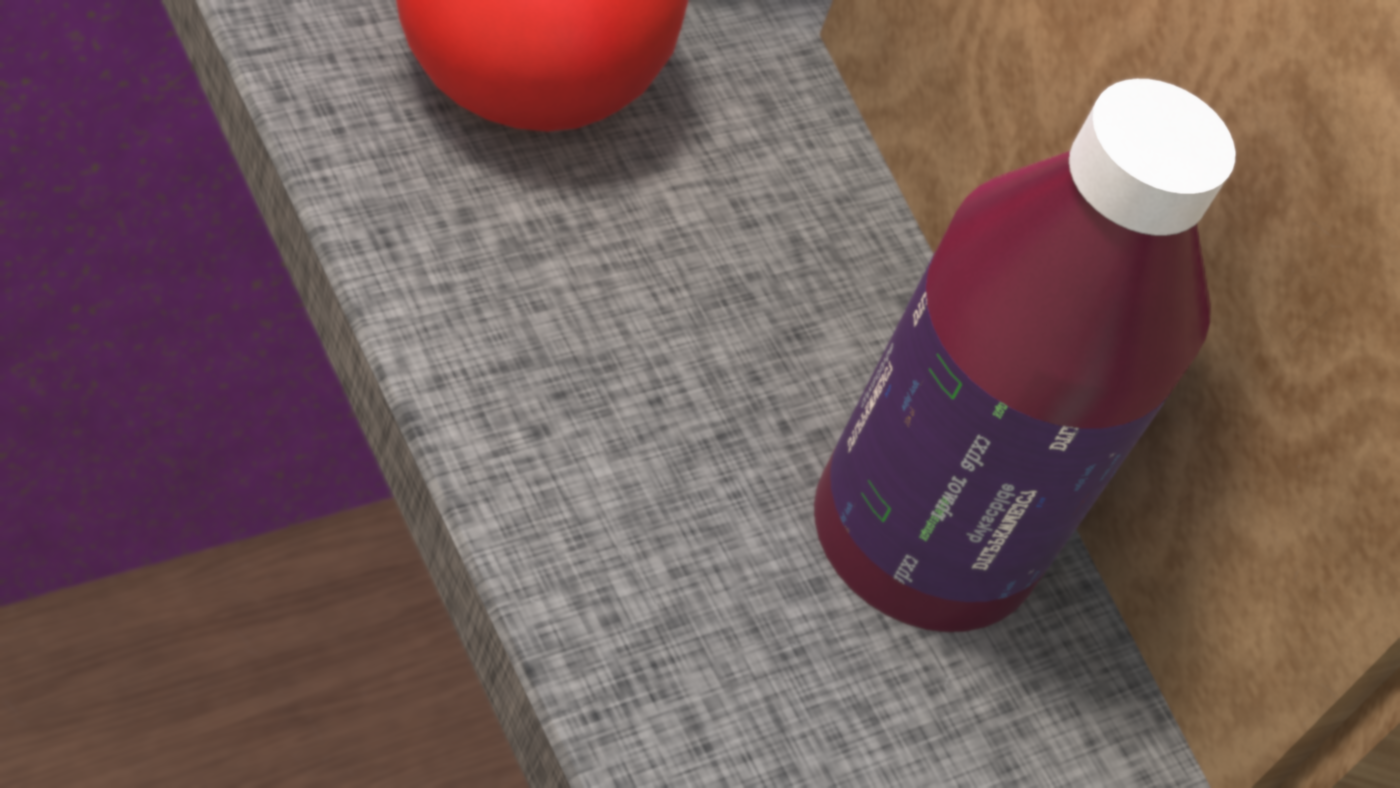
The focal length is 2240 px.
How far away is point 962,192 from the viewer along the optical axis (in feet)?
1.962

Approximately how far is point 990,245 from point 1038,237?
12 mm

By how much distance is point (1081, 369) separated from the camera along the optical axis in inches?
18.20

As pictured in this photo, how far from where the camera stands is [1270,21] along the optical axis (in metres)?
0.472

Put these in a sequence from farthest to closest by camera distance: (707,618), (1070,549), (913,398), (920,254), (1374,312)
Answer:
(920,254) > (1070,549) > (707,618) > (913,398) > (1374,312)

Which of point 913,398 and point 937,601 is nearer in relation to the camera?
point 913,398

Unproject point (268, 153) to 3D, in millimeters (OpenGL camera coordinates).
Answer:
(-113, 63, -585)

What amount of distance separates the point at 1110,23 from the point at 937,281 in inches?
3.48

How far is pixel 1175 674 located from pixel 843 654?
8.2 cm

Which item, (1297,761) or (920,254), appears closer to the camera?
(1297,761)

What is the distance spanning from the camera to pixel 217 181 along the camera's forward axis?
4.084 feet

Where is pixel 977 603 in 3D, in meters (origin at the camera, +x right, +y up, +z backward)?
(0.066, -0.050, -0.536)

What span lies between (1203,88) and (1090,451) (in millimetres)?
85

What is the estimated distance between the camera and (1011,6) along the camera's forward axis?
562 millimetres

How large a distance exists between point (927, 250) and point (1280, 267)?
0.150m

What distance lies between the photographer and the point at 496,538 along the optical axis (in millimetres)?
531

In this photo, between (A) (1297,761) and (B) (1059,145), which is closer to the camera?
(A) (1297,761)

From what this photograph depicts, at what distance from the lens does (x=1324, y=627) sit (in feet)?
1.603

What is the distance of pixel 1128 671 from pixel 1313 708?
0.207 ft

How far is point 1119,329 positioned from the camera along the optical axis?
459 millimetres

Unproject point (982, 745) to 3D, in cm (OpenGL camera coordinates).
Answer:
(6.7, -8.3, -53.0)

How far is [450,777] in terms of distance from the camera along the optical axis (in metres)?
1.514

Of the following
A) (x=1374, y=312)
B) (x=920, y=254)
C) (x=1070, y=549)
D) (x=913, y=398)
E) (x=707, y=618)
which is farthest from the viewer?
(x=920, y=254)
